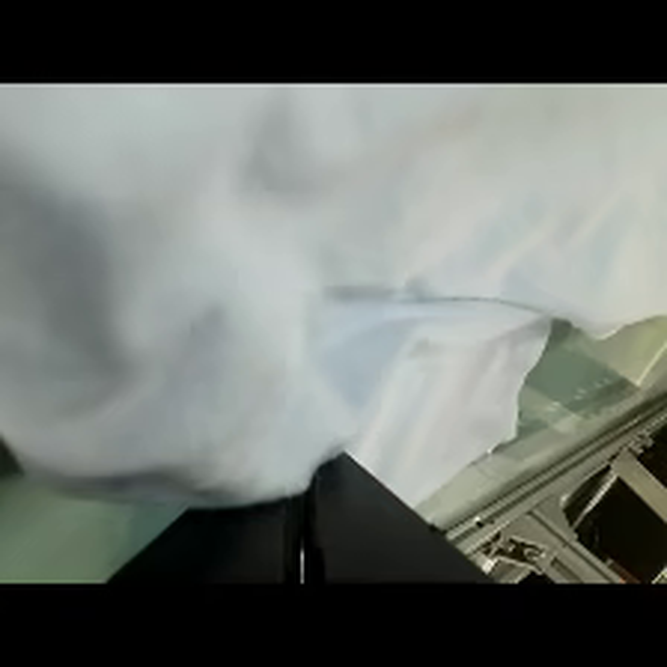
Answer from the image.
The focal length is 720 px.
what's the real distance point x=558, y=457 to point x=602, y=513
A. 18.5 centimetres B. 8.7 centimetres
A

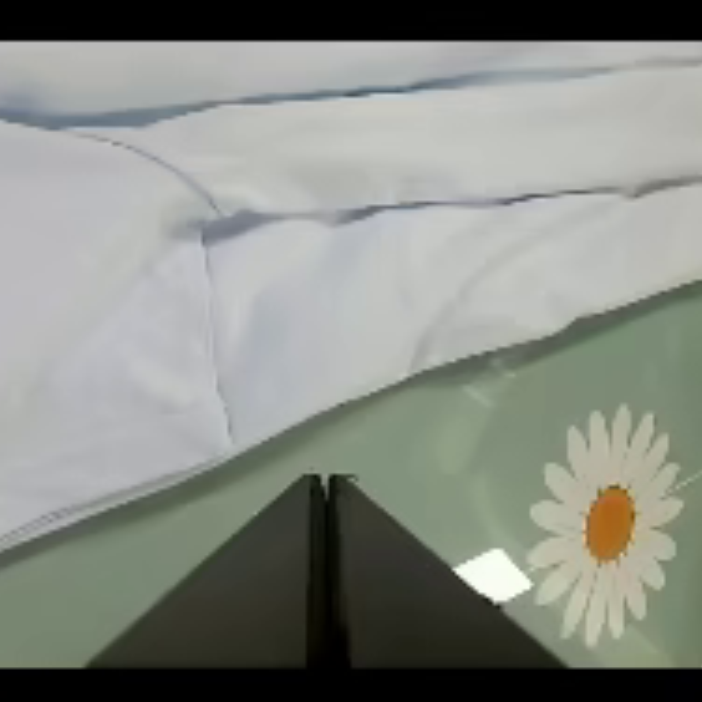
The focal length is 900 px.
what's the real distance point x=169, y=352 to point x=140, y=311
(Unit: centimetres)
1.8 centimetres

